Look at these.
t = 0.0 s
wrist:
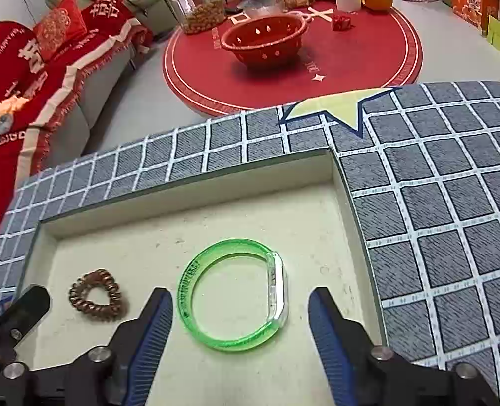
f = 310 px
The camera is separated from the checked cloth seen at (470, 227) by 7 inches.
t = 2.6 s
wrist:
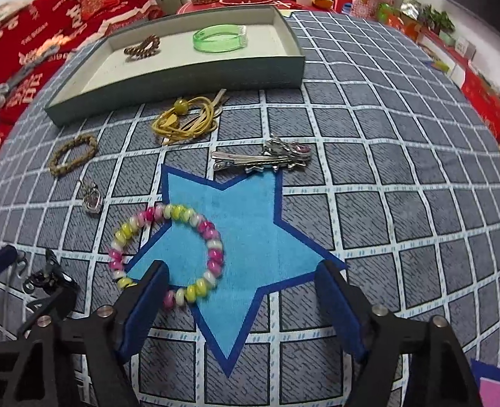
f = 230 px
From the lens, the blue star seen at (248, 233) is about 5 inches away.
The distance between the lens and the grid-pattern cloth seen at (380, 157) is 6 inches.
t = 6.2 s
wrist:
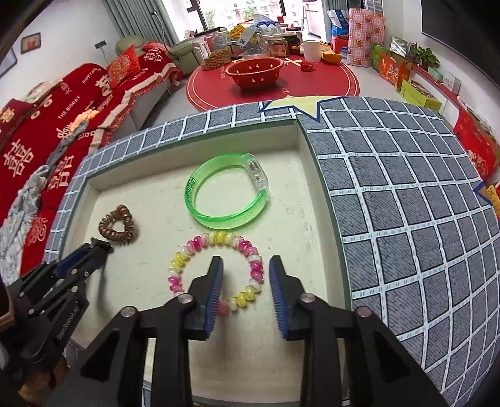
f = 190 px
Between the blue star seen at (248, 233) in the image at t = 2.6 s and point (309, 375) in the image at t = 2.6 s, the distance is 3 inches.
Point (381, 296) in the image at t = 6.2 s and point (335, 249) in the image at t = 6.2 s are 2 inches apart.
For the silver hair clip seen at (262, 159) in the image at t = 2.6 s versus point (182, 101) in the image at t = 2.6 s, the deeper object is point (182, 101) in the image at t = 2.6 s.
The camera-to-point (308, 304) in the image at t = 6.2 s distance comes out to 3 inches.
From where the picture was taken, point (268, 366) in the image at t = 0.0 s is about 6 inches away.
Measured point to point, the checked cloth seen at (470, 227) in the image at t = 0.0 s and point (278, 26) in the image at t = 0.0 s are 24 inches apart.
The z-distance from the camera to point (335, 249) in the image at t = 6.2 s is 4 inches.
